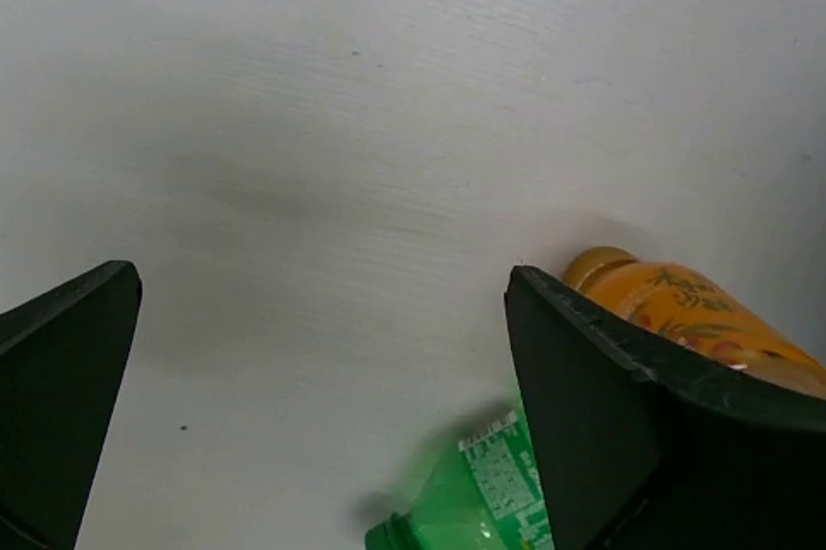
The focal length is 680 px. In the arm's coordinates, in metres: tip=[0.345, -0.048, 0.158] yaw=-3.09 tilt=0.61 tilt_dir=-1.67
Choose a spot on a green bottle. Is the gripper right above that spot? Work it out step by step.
Green bottle: at (477, 518)
Where the gripper would land: (299, 147)
Error right in the picture ≈ 0.073 m
Error up in the picture ≈ -0.158 m
Picture right, in the arm's axes = (cos(yaw), sin(yaw)) = (cos(-3.09), sin(-3.09)) = (-0.999, -0.052)
Picture up, in the arm's axes = (-sin(yaw), cos(yaw)) = (0.052, -0.999)
Move = error right · picture right + error up · picture up = 0.073 · (-0.999, -0.052) + (-0.158) · (0.052, -0.999) = (-0.081, 0.154) m
New position = tip + move = (0.345, -0.048) + (-0.081, 0.154) = (0.264, 0.106) m
Distance to move = √((-0.081)² + 0.154²) = 0.174 m
Lined up (within 0.02 m)? 0.174 ≥ 0.02, so no
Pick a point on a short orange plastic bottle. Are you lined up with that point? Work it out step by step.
Short orange plastic bottle: at (667, 298)
Where the gripper would land: (299, 147)
Error right in the picture ≈ 0.130 m
Error up in the picture ≈ -0.044 m
Picture right, in the arm's axes = (cos(yaw), sin(yaw)) = (cos(-3.09), sin(-3.09)) = (-0.999, -0.052)
Picture up, in the arm's axes = (-sin(yaw), cos(yaw)) = (0.052, -0.999)
Move = error right · picture right + error up · picture up = 0.130 · (-0.999, -0.052) + (-0.044) · (0.052, -0.999) = (-0.132, 0.037) m
New position = tip + move = (0.345, -0.048) + (-0.132, 0.037) = (0.213, -0.011) m
Distance to move = √((-0.132)² + 0.037²) = 0.137 m
Lined up (within 0.02 m)? 0.137 ≥ 0.02, so no
